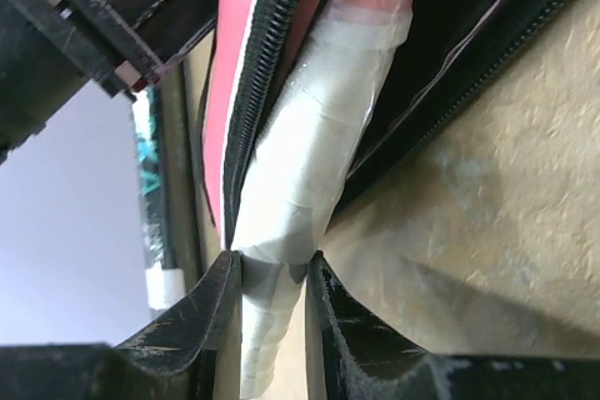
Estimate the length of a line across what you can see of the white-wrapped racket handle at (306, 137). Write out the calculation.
True size ≈ 2.0 cm
Edge pixels: (268, 122), (353, 155)
Size in the image = sqrt((353 - 268)^2 + (155 - 122)^2) = 91 px
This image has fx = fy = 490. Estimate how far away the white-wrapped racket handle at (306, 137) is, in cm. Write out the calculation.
Depth = focal length * true size / size in the image = 490 * 2.0 / 91 = 10.8 cm
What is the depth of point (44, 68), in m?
0.211
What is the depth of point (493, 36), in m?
0.101
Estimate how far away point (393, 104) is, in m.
0.134
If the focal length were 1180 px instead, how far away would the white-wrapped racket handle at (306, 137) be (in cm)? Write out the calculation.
Depth = focal length * true size / size in the image = 1180 * 2.0 / 91 = 25.9 cm
